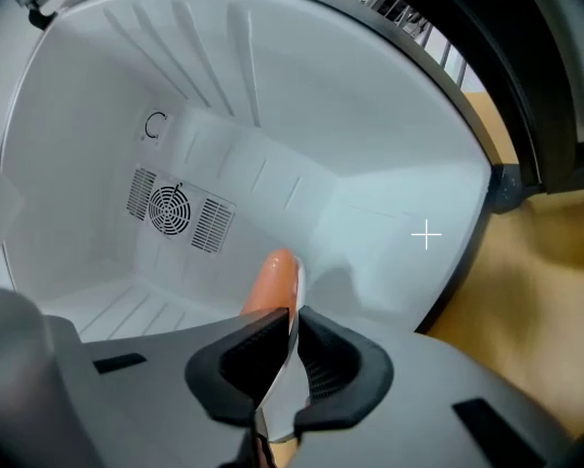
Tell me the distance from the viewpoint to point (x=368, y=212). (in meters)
0.168 meters
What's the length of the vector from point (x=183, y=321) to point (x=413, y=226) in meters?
0.364 meters
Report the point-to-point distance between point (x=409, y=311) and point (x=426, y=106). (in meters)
0.125 meters
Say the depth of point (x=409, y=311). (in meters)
0.091 meters
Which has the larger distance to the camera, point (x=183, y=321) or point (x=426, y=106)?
Point (x=183, y=321)
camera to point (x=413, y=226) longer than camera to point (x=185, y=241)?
No
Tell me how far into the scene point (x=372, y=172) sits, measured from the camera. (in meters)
0.174 meters
